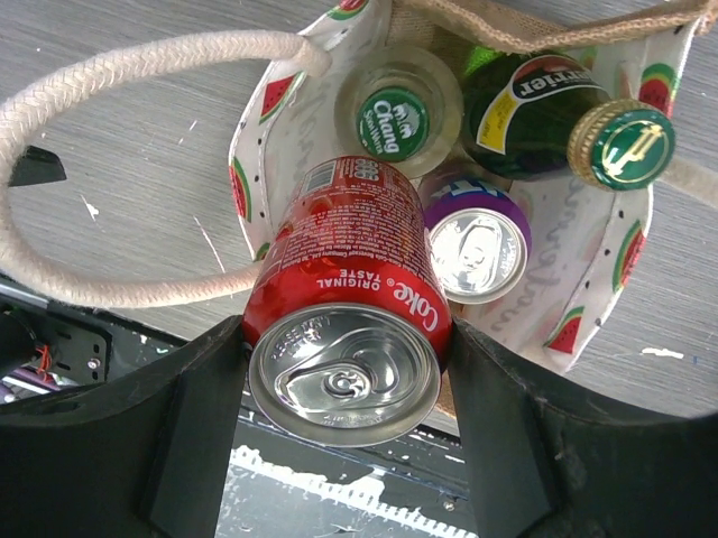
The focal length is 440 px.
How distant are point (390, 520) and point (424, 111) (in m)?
0.444

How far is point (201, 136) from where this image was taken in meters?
0.343

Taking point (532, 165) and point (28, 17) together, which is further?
point (28, 17)

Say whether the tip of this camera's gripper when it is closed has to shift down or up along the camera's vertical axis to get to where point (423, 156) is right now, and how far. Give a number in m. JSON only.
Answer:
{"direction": "up", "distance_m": 0.071}

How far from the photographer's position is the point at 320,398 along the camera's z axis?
124 millimetres

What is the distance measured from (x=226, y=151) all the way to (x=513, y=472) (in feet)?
1.052

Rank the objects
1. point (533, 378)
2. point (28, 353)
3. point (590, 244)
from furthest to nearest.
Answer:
point (28, 353)
point (590, 244)
point (533, 378)

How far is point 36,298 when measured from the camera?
0.432 metres

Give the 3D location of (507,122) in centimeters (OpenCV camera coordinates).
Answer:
(6.8, -6.6, 19.2)

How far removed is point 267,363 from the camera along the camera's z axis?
119 millimetres

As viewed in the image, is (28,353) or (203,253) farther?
(28,353)

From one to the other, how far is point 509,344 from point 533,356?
1.16 inches

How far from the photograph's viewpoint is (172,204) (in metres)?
0.370

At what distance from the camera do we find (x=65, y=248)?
0.403 meters

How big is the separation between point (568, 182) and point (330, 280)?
199mm

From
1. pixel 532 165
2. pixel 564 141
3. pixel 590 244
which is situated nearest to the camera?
pixel 564 141

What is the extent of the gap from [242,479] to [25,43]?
45.0 cm

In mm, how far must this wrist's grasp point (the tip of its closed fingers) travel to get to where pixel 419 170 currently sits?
91

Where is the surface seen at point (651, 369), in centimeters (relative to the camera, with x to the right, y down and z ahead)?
(24.9, 8.0, 36.4)

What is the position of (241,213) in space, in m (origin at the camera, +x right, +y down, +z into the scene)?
(-0.053, -0.029, 0.211)

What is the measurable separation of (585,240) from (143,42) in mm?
329

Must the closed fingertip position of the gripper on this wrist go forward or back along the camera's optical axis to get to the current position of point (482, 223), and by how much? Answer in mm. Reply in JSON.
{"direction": "forward", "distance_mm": 73}

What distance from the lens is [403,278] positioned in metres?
0.119

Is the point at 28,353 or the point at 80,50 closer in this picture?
the point at 80,50

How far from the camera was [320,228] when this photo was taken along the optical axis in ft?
0.439

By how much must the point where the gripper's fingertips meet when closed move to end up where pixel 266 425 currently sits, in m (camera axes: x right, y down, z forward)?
(-0.086, 0.137, 0.300)

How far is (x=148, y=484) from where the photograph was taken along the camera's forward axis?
7.6 centimetres
